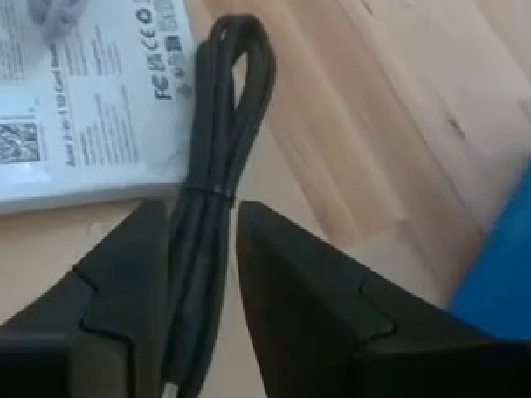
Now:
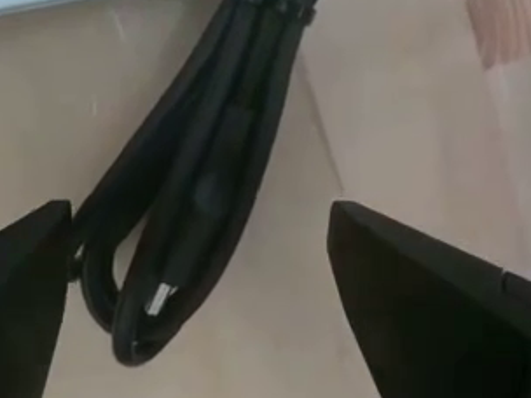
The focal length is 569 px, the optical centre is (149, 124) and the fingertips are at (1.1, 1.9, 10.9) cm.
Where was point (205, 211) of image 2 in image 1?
[190, 325]
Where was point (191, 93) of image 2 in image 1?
[174, 242]
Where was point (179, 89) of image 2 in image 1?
[167, 239]
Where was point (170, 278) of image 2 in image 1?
[172, 378]
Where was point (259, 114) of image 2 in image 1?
[215, 258]
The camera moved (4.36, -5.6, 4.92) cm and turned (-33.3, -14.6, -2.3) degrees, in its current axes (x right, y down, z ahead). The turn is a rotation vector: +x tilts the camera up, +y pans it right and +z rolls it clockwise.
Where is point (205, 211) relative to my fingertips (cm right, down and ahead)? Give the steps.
Match in image 1: (190, 325)
Lens distortion: small
With the camera's turn undone = (190, 325) rotated by (33.3, 14.6, 2.3) degrees = (341, -12)
Parallax in y = -12 - 211 = -223 px
Pixels from centre = -12 - 124 = -136 px
Depth = (focal length * move down - pixels from centre * move ahead) / parallax = (569 * (-5.6) - (-136) * 4.92) / (-223) = (-3186.4 - (-669.12)) / (-223) = -2517.28 / (-223) = 11.3 cm
Right of the camera = (x - centre x) * depth / focal length = (205 - 149) * 11.3 / 569 = 1.1 cm
Down from the camera = (y - centre y) * depth / focal length = (211 - 124) * 11.3 / 569 = 1.7 cm
Offset = (right, down, depth) - fingertips = (1.1, 1.7, 11.3) - (1.1, 1.9, 10.9) = (0.0, -0.2, 0.4) cm
Between the fingers? yes
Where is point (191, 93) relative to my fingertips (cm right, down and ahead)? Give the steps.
Match in image 1: (174, 242)
Lens distortion: small
With the camera's turn undone = (174, 242) rotated by (33.3, 14.6, 2.3) degrees = (336, -101)
Parallax in y = -101 - 93 = -194 px
Pixels from centre = -101 - 124 = -225 px
Depth = (focal length * move down - pixels from centre * move ahead) / parallax = (569 * (-5.6) - (-225) * 4.92) / (-194) = (-3186.4 - (-1107)) / (-194) = -2079.4 / (-194) = 10.7 cm
Right of the camera = (x - centre x) * depth / focal length = (191 - 149) * 10.7 / 569 = 0.8 cm
Down from the camera = (y - centre y) * depth / focal length = (93 - 124) * 10.7 / 569 = -0.6 cm
Offset = (right, down, depth) - fingertips = (0.8, -0.6, 10.7) - (1.1, 1.9, 10.9) = (-0.3, -2.5, -0.2) cm
Between the fingers? no
